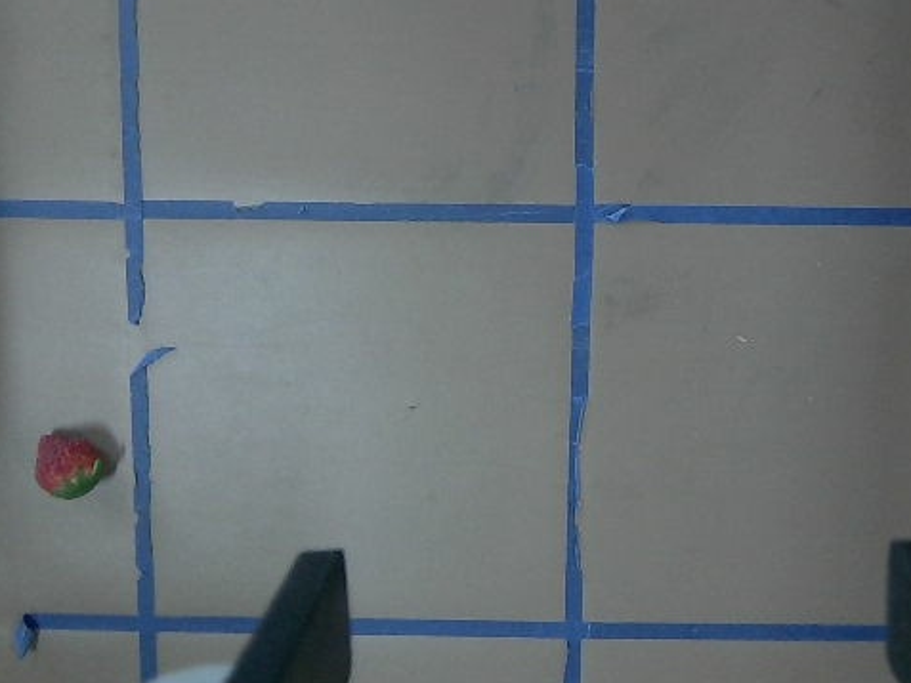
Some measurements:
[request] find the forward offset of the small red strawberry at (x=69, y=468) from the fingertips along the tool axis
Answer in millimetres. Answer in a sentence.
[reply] Ignoring sideways offset, the small red strawberry at (x=69, y=468) is ahead of the fingertips along the approach axis by 301 millimeters.
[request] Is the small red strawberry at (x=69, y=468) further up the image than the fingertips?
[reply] Yes.
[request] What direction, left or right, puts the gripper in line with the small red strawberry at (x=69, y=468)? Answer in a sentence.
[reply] From the hand's current position, the small red strawberry at (x=69, y=468) is to the left.
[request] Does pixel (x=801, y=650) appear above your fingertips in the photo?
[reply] No.
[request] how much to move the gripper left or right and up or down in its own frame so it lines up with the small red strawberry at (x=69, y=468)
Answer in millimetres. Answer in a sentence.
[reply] To line the gripper up with the small red strawberry at (x=69, y=468) in its own frame, it should move 269 millimeters to the left and 92 millimeters down.
